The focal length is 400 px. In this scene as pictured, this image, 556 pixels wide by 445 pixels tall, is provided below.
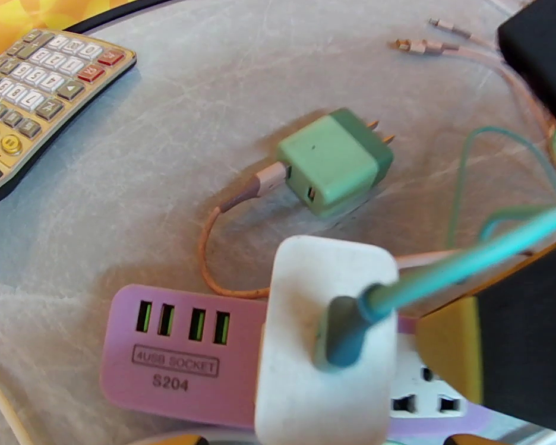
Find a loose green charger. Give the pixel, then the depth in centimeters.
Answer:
(331, 163), 18.7 centimeters

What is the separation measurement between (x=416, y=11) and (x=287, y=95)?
17.2 centimetres

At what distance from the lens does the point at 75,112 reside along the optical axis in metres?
0.211

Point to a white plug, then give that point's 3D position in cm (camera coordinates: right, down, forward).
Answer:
(291, 393), at (0.2, 3.7, 8.2)

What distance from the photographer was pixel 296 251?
0.312 feet

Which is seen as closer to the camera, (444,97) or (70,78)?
(70,78)

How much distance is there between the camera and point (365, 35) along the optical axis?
0.276 m

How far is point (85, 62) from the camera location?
0.762ft

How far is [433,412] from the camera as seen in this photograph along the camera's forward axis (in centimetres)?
13.8

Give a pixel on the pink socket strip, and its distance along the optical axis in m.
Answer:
(172, 360), 0.139 m

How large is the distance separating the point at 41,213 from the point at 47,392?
9.8 centimetres

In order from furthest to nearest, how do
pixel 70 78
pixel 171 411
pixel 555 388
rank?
pixel 70 78
pixel 171 411
pixel 555 388

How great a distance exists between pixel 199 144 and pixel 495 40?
286 mm

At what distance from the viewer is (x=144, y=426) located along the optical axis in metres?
0.152

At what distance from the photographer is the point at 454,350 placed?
0.375 ft

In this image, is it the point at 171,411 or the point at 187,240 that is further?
the point at 187,240

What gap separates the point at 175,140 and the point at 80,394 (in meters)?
0.145

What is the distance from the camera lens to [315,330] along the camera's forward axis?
3.45 inches

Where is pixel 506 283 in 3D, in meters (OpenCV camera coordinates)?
(0.065, 0.016, 0.099)

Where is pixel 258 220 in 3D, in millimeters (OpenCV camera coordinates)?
(-10, -1, 201)
